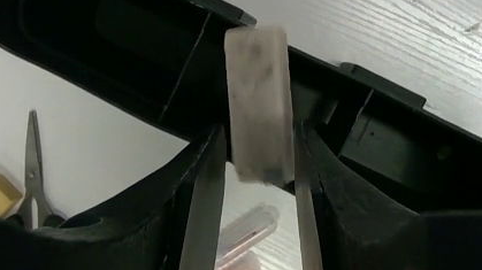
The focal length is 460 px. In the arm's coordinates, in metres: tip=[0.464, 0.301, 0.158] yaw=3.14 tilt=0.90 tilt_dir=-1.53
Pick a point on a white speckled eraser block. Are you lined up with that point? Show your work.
White speckled eraser block: pixel (255, 52)
Spot straight below the gripper: (260, 130)
Gap right in the image ≈ -0.002 m
Gap up in the image ≈ 0.027 m
Image right, in the arm's axes = (cos(yaw), sin(yaw)) = (cos(3.14), sin(3.14)) = (-1.000, 0.002)
Image up, in the arm's axes = (-sin(yaw), cos(yaw)) = (-0.002, -1.000)
Move = gap right × image right + gap up × image up = -0.002 × (-1.000, 0.002) + 0.027 × (-0.002, -1.000) = (0.002, -0.027) m
New position = tip + move = (0.464, 0.301) + (0.002, -0.027) = (0.466, 0.274) m
Length of the move = √(0.002² + (-0.027)²) = 0.027 m
Lined up (within 0.02 m)? 0.027 ≥ 0.02, so no
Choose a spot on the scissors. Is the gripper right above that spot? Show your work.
Scissors: pixel (48, 218)
Spot straight below the gripper: (260, 130)
Gap right in the image ≈ -0.145 m
Gap up in the image ≈ -0.066 m
Image right, in the arm's axes = (cos(yaw), sin(yaw)) = (cos(3.14), sin(3.14)) = (-1.000, 0.002)
Image up, in the arm's axes = (-sin(yaw), cos(yaw)) = (-0.002, -1.000)
Move = gap right × image right + gap up × image up = -0.145 × (-1.000, 0.002) + (-0.066) × (-0.002, -1.000) = (0.145, 0.066) m
New position = tip + move = (0.464, 0.301) + (0.145, 0.066) = (0.609, 0.367) m
Length of the move = √(0.145² + 0.066²) = 0.159 m
Lined up (within 0.02 m)? 0.159 ≥ 0.02, so no
